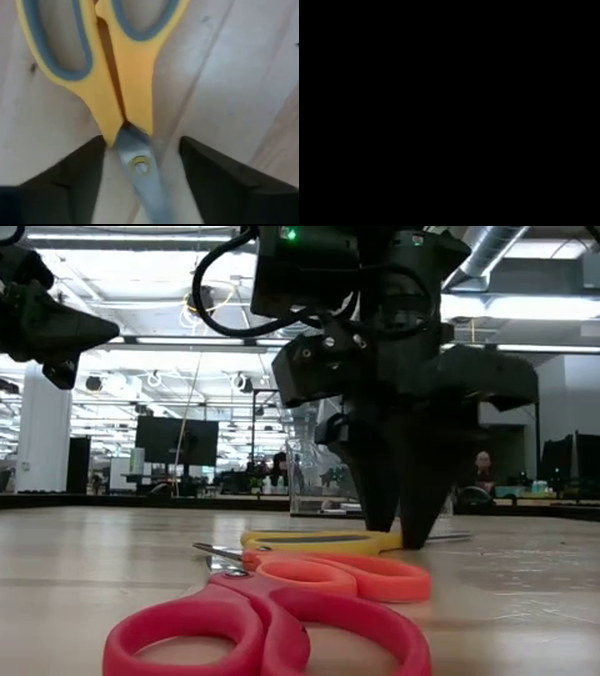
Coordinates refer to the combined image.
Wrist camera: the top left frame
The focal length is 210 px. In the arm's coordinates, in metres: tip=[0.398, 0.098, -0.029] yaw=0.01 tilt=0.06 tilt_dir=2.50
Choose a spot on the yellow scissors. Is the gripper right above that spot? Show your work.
Yellow scissors: at (106, 65)
Spot straight below the gripper: (144, 145)
Error right in the image: about -0.017 m
Error up in the image: about 0.043 m
Image right, in the arm's axes = (cos(yaw), sin(yaw)) = (cos(0.01), sin(0.01)) = (1.000, 0.010)
Image up, in the arm's axes = (-sin(yaw), cos(yaw)) = (-0.010, 1.000)
Move = error right * image right + error up * image up = -0.017 * (1.000, 0.010) + 0.043 * (-0.010, 1.000) = (-0.017, 0.043) m
New position = tip + move = (0.398, 0.098) + (-0.017, 0.043) = (0.381, 0.141) m
Length of the move = sqrt((-0.017)^2 + 0.043^2) = 0.046 m
Lined up (within 0.02 m)? 0.046 >= 0.02, so no
